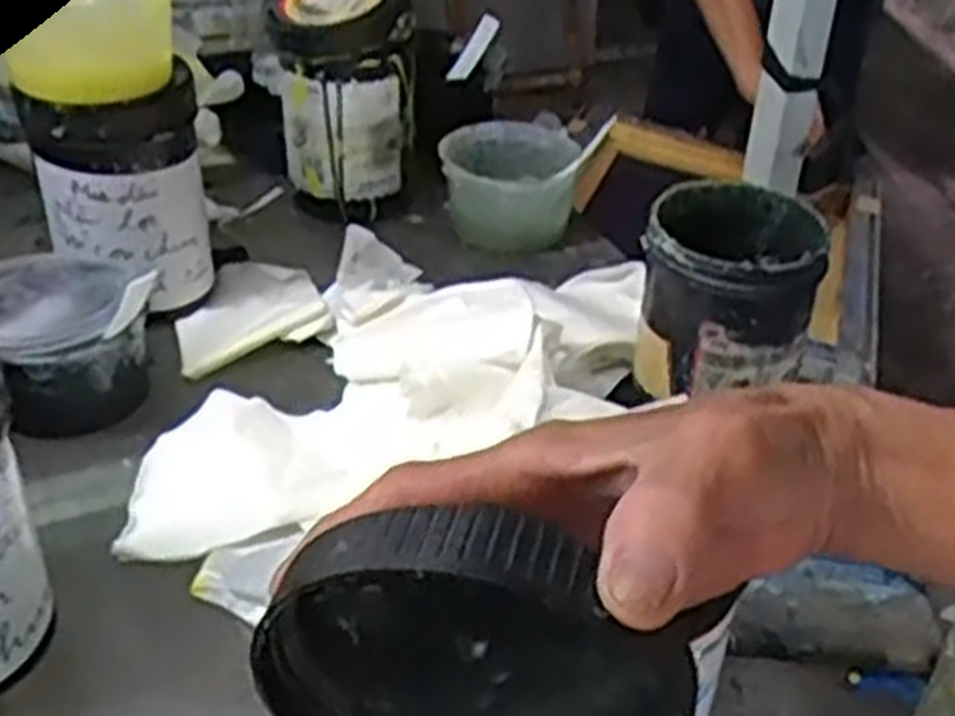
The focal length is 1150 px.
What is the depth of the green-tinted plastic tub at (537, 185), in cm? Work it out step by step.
Opposite edges: (440, 142), (602, 141)
True size ≈ 13.3 cm
Apparent size = √((602 − 440)² + (142 − 141)²) = 162 px
Depth = focal length × true size / apparent size = 1150 × 13.3 / 162 = 94.4 cm
